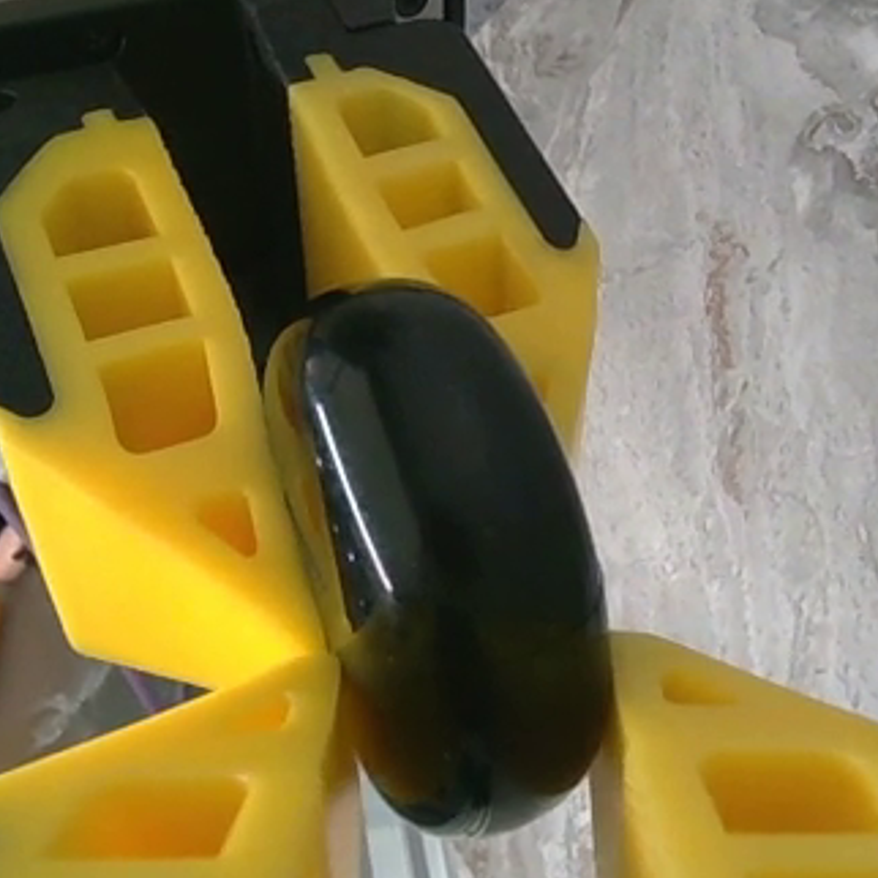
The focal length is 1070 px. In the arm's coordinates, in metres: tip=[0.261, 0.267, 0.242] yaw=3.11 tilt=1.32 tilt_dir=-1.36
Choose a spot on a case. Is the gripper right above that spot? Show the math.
Case: pixel (443, 541)
Where the gripper would land: (471, 697)
Error right in the image ~ 0.015 m (measured parallel to the ground, though from here the point appears left of the landing spot)
Error up in the image ~ 0.001 m
Image right, in the arm's axes = (cos(yaw), sin(yaw)) = (cos(3.11), sin(3.11)) = (-1.000, 0.032)
Image up, in the arm's axes = (-sin(yaw), cos(yaw)) = (-0.032, -1.000)
Move = error right * image right + error up * image up = 0.015 * (-1.000, 0.032) + 0.001 * (-0.032, -1.000) = (-0.015, -0.001) m
New position = tip + move = (0.261, 0.267) + (-0.015, -0.001) = (0.246, 0.266) m
Distance to move = sqrt((-0.015)**2 + (-0.001)**2) = 0.015 m
Lined up (within 0.02 m)? 0.015 < 0.02, so yes
